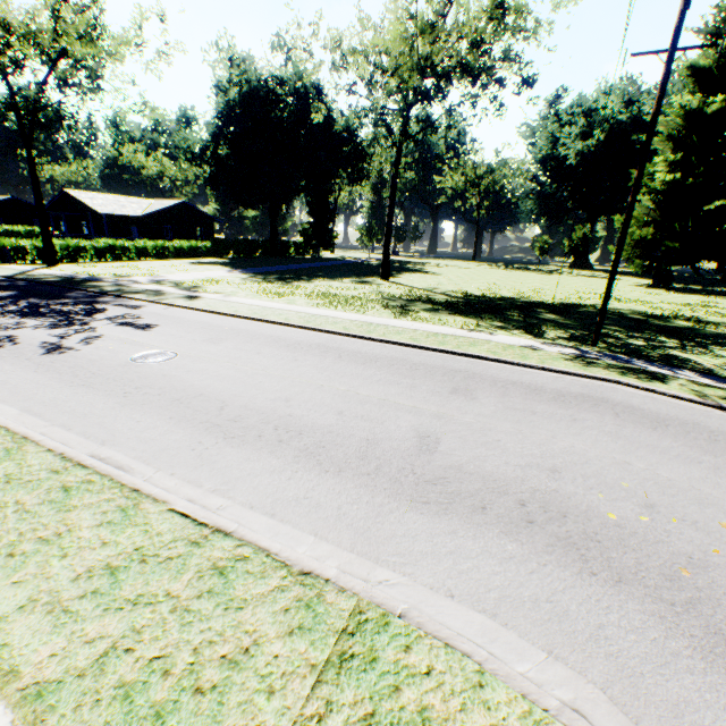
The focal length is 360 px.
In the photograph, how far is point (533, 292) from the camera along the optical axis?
1101 inches

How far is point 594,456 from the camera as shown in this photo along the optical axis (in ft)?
20.5

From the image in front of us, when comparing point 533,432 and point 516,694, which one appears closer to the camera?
point 516,694

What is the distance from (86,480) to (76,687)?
9.32 feet

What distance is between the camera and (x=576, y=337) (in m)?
14.6

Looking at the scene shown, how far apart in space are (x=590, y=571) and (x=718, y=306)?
31677 millimetres

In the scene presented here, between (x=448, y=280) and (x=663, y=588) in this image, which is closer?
(x=663, y=588)

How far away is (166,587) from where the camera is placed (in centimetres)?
352

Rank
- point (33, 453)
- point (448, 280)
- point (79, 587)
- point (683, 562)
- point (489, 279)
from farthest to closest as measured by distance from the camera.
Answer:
point (489, 279) → point (448, 280) → point (33, 453) → point (683, 562) → point (79, 587)

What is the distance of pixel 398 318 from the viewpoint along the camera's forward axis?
16422 millimetres

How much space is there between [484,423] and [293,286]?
19.8 metres

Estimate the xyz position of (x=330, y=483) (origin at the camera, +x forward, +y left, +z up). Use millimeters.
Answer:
(5270, 469, -1754)

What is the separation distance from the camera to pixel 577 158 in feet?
169

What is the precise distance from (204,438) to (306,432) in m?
1.74

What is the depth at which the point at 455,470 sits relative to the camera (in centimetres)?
572

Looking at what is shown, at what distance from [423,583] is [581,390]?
7.43m

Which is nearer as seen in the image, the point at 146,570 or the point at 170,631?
the point at 170,631

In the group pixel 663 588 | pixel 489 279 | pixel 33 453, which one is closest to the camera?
pixel 663 588

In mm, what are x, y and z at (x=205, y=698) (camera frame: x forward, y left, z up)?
(2697, 1167, -2491)

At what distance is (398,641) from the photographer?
3.15m

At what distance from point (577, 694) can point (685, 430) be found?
6.71 m

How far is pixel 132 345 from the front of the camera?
1085 cm

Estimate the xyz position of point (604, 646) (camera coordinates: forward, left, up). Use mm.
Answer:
(3271, -2172, -2551)
